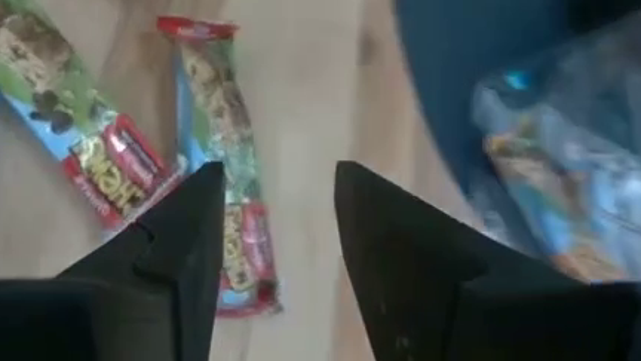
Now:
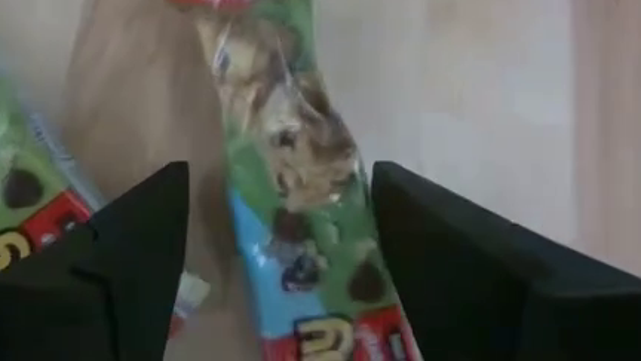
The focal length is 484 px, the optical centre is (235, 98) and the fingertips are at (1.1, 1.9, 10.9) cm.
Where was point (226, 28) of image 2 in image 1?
[195, 53]
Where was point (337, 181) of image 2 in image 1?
[242, 138]
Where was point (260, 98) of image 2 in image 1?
[210, 92]
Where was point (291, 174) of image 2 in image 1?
[220, 131]
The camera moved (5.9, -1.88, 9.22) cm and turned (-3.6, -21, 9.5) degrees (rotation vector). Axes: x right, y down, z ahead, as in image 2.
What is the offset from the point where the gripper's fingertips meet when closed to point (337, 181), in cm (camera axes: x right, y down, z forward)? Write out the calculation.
In image 1: (242, 138)
Lens distortion: small
Corrected for the turn = (242, 138) rotated by (3.6, 21, -9.5) degrees = (432, 92)
Disparity in x = 432 - 337 = 95 px
Pixels from centre = 432 - 235 = 197 px
Depth = (focal length · move right - pixels from centre · move ahead) / disparity = (484 · 5.9 - 197 · 9.22) / 95 = (2855.6 - 1816.34) / 95 = 1039.26 / 95 = 10.9 cm
Right of the camera = (x - centre x) · depth / focal length = (337 - 235) · 10.9 / 484 = 2.3 cm
Down from the camera = (y - centre y) · depth / focal length = (181 - 98) · 10.9 / 484 = 1.9 cm
Offset = (right, down, depth) - fingertips = (2.3, 1.9, 10.9) - (1.1, 1.9, 10.9) = (1.2, 0.0, 0.0) cm
Is that point where the fingertips would close? yes
